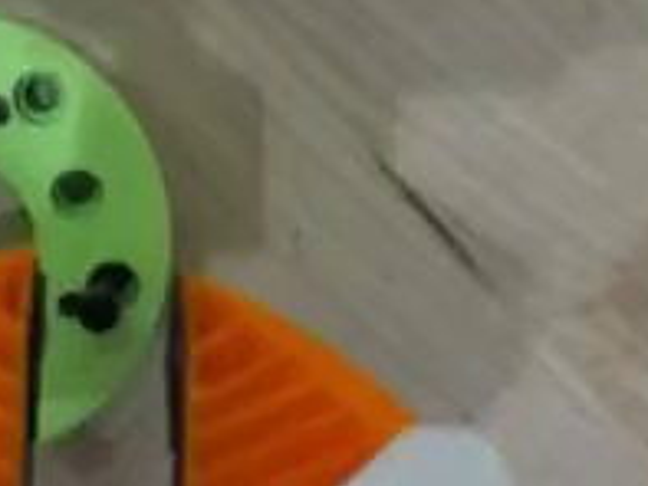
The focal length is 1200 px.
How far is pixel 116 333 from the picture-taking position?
0.224 meters

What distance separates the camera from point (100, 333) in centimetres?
22.3

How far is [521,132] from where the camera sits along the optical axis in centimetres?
26.0

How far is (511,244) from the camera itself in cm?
26.3

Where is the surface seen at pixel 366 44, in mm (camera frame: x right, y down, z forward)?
(8, -41, 252)

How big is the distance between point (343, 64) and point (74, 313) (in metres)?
0.076

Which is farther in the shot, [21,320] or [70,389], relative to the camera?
[70,389]

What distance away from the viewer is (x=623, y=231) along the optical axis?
0.267 m

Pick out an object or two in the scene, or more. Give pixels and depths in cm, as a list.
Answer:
- small dark screw (100, 290): 22.7 cm

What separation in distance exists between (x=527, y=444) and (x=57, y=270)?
0.359ft

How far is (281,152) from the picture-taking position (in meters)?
0.251

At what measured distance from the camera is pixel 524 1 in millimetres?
257

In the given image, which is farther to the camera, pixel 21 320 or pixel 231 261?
pixel 231 261

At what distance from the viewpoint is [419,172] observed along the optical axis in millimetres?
257

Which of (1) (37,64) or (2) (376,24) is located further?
(2) (376,24)

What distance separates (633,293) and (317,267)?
66 mm

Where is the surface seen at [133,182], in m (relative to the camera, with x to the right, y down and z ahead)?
(-0.036, -0.012, 0.226)
